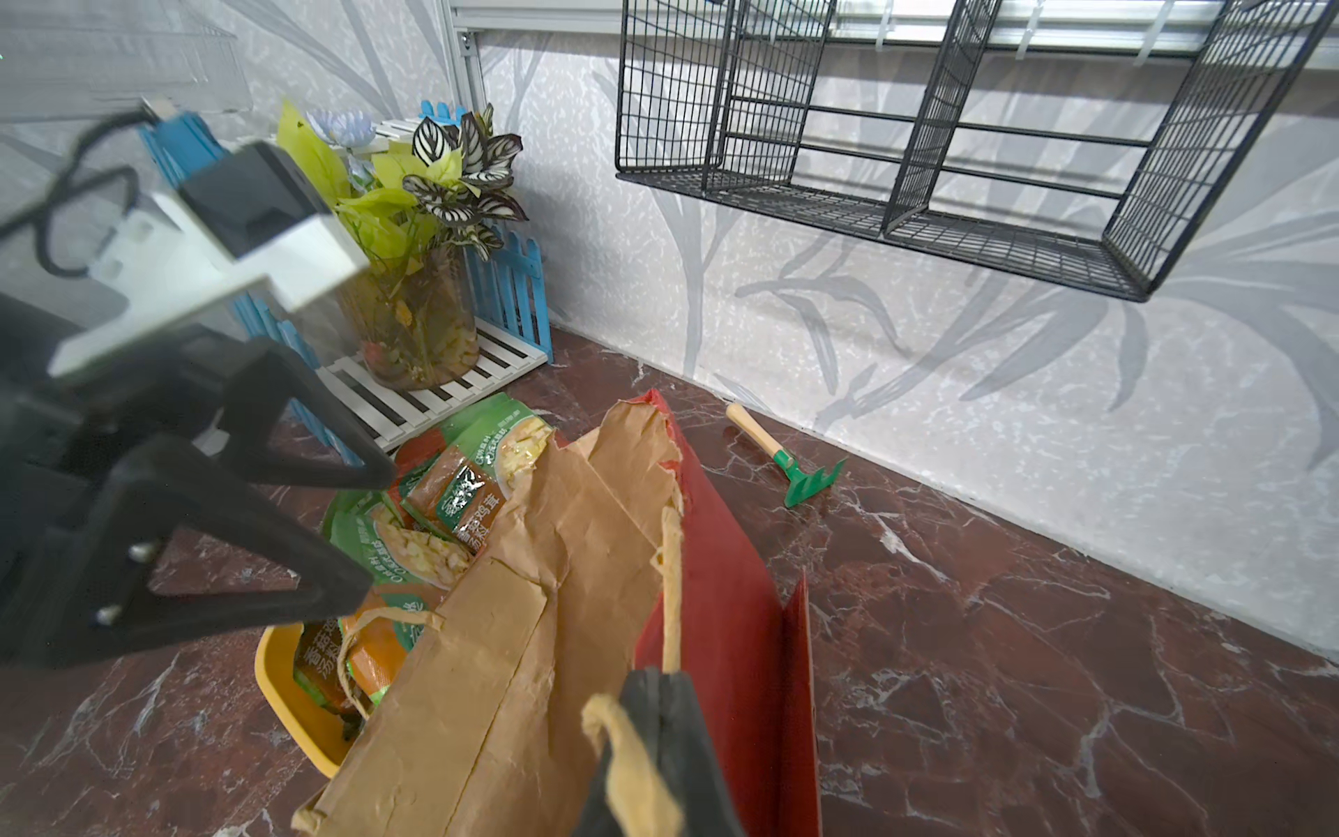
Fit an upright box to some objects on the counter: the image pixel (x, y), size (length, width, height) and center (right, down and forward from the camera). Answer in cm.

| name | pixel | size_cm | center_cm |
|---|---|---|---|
| green hand rake | [803, 486] | [13.1, 7.2, 2.3] | [13.2, 3.3, 55.6] |

